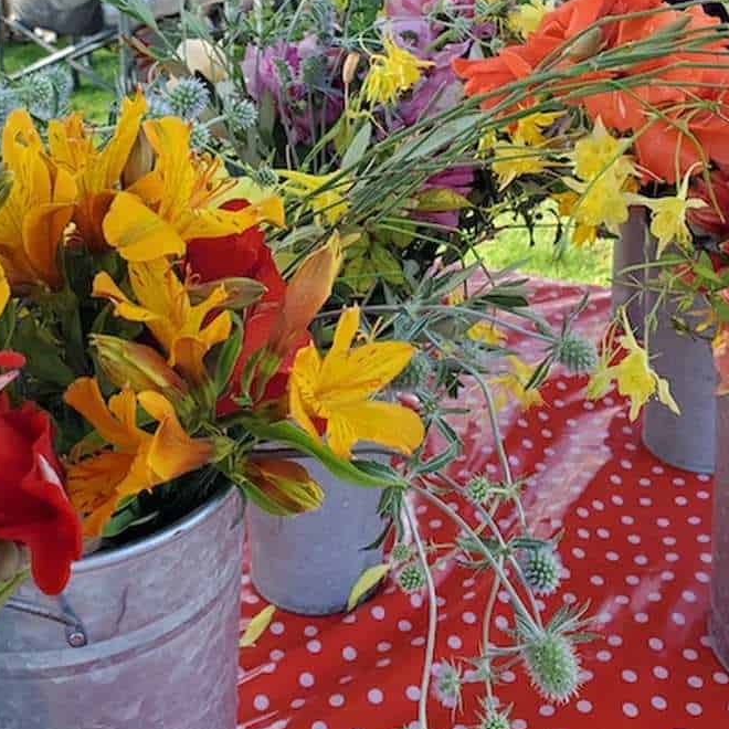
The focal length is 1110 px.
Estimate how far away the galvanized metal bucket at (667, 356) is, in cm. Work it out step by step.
Opposite edges: (635, 207), (692, 472)
True size ≈ 18.8 cm
Size in pixels = √((692 - 635)² + (472 - 207)²) = 271 px
Distance from the camera = focal length · true size / size in pixels = 1110 · 18.8 / 271 = 77.0 cm
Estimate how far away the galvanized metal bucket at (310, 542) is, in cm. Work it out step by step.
Opposite edges: (307, 457), (307, 616)
True size ≈ 8.6 cm
Size in pixels = 616 - 457 = 159 px
Distance from the camera = focal length · true size / size in pixels = 1110 · 8.6 / 159 = 60.0 cm
